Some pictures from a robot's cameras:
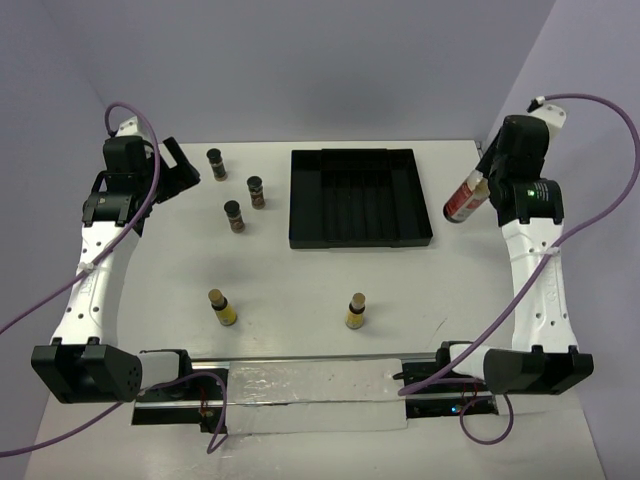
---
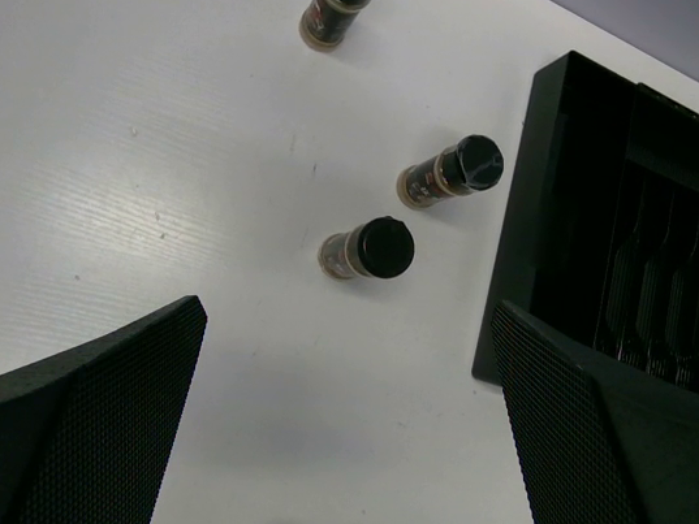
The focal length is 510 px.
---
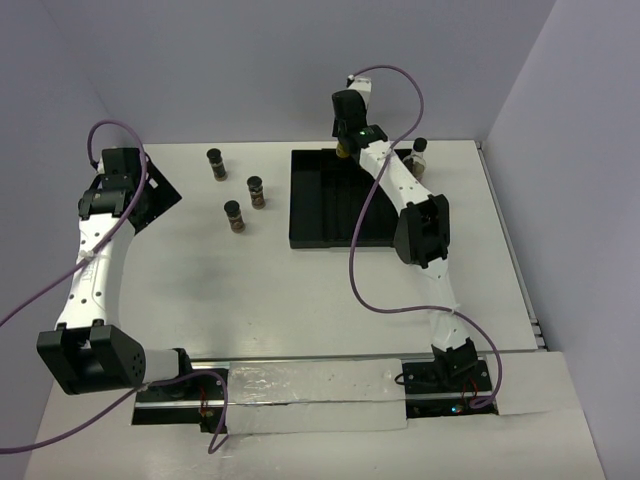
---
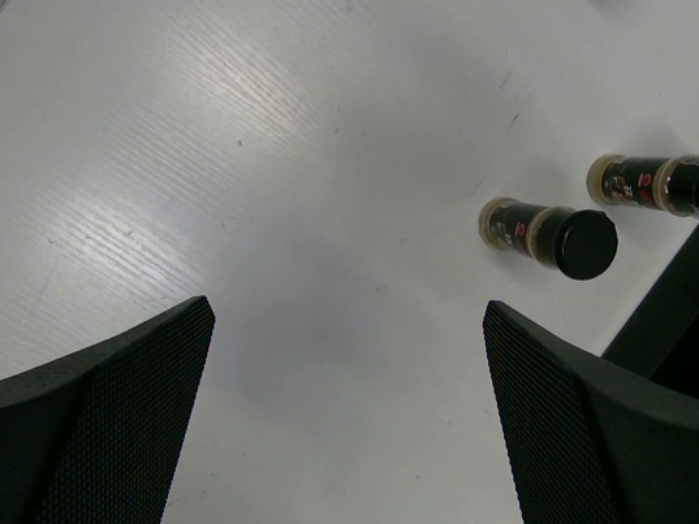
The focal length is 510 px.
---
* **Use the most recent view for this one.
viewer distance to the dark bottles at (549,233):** 287 mm.
